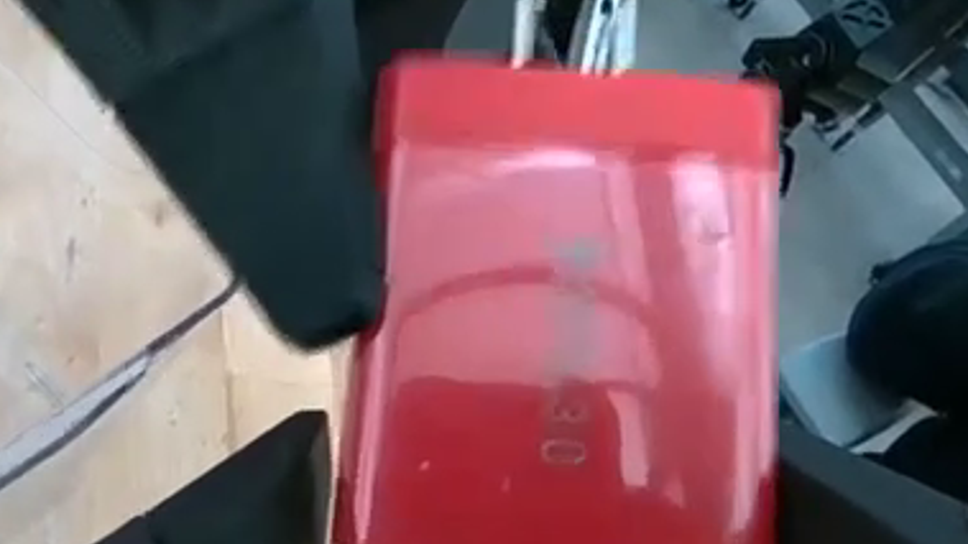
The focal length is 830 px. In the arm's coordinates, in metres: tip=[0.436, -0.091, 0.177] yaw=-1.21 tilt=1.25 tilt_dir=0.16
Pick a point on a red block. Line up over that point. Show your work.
Red block: at (565, 323)
Where the gripper would land: (514, 435)
Error right in the picture ≈ -0.007 m (measured in the arm's xy plane; from this camera angle, the point appears right of the landing spot)
Error up in the picture ≈ -0.002 m
Picture right, in the arm's axes = (cos(yaw), sin(yaw)) = (cos(-1.21), sin(-1.21)) = (0.353, -0.936)
Picture up, in the arm's axes = (-sin(yaw), cos(yaw)) = (0.936, 0.353)
Move = error right × picture right + error up × picture up = -0.007 × (0.353, -0.936) + (-0.002) × (0.936, 0.353) = (-0.004, 0.006) m
Goal = tip + move = (0.436, -0.091) + (-0.004, 0.006) = (0.432, -0.085) m
Length of the move = √((-0.004)² + 0.006²) = 0.007 m
Lined up before moving (within 0.02 m)? 0.007 < 0.02, so yes
